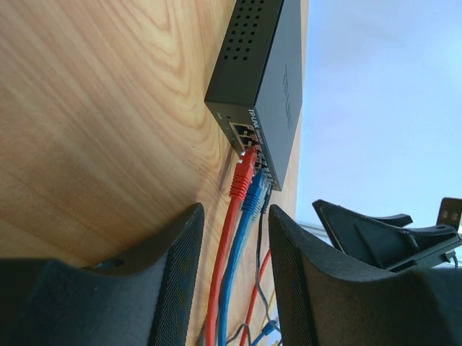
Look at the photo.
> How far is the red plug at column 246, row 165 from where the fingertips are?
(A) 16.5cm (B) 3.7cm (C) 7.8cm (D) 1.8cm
B
